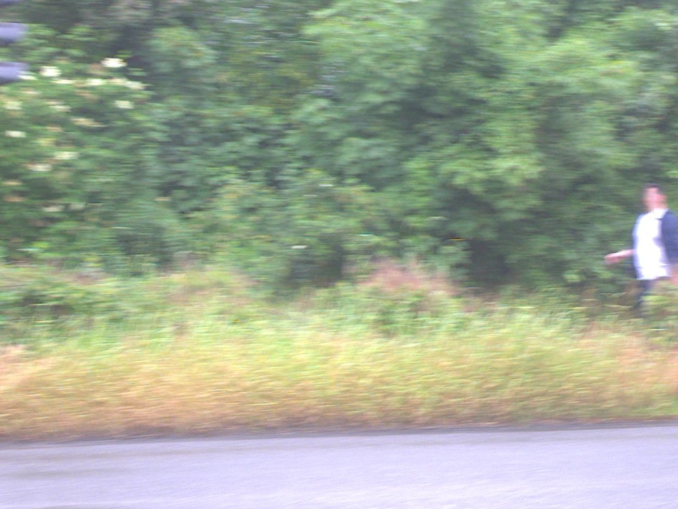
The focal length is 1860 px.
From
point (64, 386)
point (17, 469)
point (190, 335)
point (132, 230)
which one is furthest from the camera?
point (132, 230)

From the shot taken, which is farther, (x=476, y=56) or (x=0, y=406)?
(x=476, y=56)

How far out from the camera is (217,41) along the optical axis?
24131mm

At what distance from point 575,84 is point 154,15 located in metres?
5.84

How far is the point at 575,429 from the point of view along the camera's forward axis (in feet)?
44.4

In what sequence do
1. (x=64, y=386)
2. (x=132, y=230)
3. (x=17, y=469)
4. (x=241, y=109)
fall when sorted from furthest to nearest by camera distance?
(x=241, y=109) → (x=132, y=230) → (x=64, y=386) → (x=17, y=469)

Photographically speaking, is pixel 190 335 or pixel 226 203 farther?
pixel 226 203

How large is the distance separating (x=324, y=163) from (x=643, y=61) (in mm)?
4413

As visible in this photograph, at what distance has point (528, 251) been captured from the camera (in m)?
20.7

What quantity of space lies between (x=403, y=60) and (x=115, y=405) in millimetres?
7812

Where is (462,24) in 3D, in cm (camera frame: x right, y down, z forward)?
(128, -237, 1922)

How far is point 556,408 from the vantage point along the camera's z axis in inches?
535

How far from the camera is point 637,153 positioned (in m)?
20.2

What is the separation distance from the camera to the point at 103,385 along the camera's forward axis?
12.7m

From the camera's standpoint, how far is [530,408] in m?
13.5

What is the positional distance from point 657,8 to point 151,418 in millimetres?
12399

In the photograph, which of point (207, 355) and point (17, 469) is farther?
point (207, 355)

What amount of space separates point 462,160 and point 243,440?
7.93 m

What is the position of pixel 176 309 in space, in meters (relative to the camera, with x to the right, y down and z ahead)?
(-1.24, 0.42, 14.15)

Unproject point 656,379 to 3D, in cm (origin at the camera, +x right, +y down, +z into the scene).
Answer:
(237, 92, 1395)

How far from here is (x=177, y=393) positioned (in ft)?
42.2

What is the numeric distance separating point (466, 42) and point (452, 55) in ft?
1.54

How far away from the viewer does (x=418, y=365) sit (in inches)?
528
